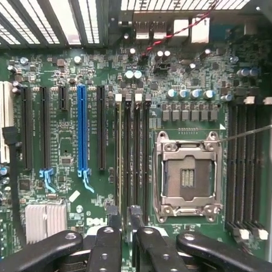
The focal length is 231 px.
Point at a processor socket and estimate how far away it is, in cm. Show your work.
Pixel: (188, 175)
Edges: (187, 140), (187, 215)
Size in the image = 215 - 140 = 75 px
True size ≈ 8.3 cm
Depth = focal length × true size / size in the image = 231 × 8.3 / 75 = 25.6 cm
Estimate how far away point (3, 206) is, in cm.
26.0
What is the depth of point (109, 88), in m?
0.250
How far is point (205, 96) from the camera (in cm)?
24.6
